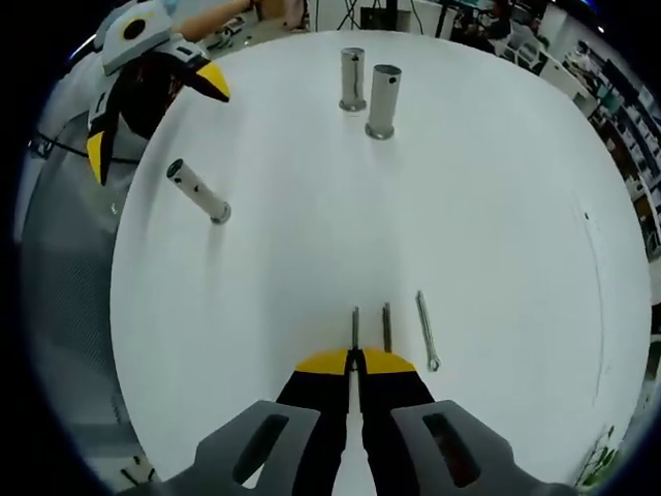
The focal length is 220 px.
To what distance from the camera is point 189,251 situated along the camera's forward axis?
14.1 cm

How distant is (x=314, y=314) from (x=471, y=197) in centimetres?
14.5

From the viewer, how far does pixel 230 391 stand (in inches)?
4.41

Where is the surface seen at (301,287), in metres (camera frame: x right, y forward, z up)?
(-0.026, 0.132, -0.021)

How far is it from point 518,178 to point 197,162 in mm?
318

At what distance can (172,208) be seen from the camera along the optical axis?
154mm

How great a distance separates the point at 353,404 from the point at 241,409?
7.6 centimetres

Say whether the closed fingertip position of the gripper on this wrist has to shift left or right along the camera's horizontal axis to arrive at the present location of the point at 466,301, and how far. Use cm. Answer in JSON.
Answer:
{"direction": "right", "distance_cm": 7.7}

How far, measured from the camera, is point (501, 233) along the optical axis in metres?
0.140

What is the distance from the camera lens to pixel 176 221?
149 mm

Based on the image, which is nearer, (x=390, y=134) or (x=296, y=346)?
(x=296, y=346)

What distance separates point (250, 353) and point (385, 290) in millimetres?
94

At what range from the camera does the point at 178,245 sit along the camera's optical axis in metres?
0.143

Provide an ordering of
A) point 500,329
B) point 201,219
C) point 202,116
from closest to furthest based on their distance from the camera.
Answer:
point 500,329, point 201,219, point 202,116

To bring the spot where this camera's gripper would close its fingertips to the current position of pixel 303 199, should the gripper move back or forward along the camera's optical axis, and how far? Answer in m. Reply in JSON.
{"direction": "forward", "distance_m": 0.025}

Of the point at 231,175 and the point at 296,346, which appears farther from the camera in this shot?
the point at 231,175

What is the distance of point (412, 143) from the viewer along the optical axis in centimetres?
16.5

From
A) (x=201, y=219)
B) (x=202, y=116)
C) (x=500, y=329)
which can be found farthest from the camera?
(x=202, y=116)

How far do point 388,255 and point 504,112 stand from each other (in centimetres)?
28.0

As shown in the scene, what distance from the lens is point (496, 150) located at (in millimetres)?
167

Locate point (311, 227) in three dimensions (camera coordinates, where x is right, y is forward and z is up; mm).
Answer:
(-21, 143, 17)

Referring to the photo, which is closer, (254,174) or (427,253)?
(427,253)

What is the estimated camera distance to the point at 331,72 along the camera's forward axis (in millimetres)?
207

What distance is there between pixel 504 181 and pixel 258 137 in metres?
0.231

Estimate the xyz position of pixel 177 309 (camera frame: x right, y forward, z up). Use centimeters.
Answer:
(-12.6, 12.8, -4.2)

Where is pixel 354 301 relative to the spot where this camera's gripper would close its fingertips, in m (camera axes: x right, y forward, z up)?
(0.003, 0.004, 0.033)

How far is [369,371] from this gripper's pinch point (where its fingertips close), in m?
0.044
